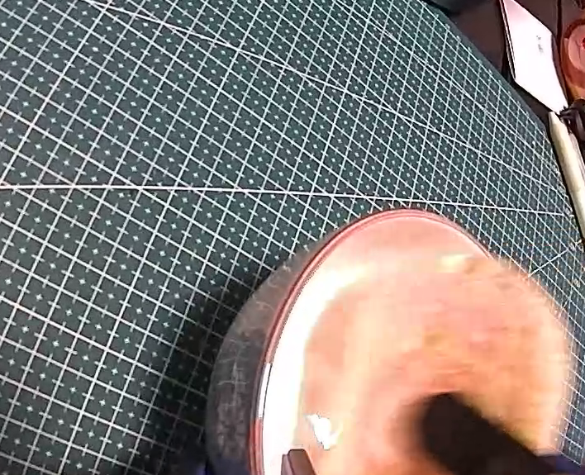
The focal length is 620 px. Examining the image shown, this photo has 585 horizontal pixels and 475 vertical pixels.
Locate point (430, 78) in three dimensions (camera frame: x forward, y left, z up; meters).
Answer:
(0.292, -0.068, 0.080)

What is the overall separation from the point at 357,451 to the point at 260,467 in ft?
0.151

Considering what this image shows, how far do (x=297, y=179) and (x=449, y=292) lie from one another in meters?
0.080

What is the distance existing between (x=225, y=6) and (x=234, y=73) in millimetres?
29

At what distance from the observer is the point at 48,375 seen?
155 mm

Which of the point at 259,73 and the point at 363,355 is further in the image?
the point at 259,73

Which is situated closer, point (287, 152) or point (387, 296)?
point (387, 296)

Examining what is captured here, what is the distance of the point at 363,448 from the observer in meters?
0.158

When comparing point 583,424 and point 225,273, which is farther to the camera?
point 583,424

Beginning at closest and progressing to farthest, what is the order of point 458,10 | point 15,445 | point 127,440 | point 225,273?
1. point 15,445
2. point 127,440
3. point 225,273
4. point 458,10

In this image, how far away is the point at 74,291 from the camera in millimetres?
165

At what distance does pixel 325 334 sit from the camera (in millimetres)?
151

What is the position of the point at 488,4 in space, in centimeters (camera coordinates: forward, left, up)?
(35.7, -12.5, 15.1)

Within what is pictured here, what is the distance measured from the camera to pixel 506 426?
0.534 ft

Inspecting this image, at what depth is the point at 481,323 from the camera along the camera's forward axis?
17.0 cm

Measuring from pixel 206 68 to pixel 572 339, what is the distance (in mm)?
264

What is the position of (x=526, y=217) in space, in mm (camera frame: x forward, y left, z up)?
(325, -131, 14)

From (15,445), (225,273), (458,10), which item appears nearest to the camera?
(15,445)

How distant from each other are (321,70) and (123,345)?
13.7 centimetres

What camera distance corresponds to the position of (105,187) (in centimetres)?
17.7

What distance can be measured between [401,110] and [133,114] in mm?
131

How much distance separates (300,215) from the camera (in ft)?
0.728

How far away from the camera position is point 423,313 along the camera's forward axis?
0.165m
